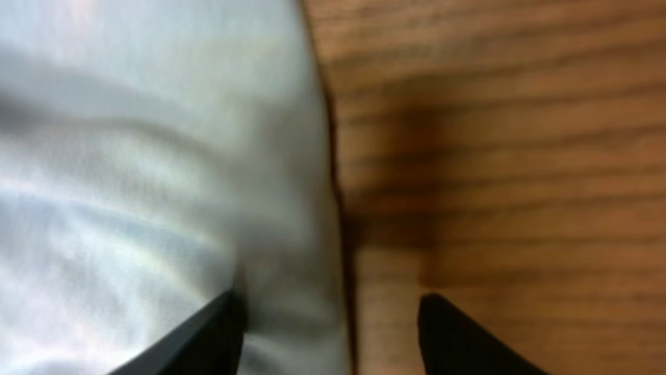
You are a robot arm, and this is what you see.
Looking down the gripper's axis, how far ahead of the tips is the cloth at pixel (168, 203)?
Something like 1.2 centimeters.

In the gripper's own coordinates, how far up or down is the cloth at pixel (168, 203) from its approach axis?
Move 2.7 centimeters up.

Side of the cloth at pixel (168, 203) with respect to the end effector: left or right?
Easy: left.

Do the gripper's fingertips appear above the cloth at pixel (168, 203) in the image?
No.

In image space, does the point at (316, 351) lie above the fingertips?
No.

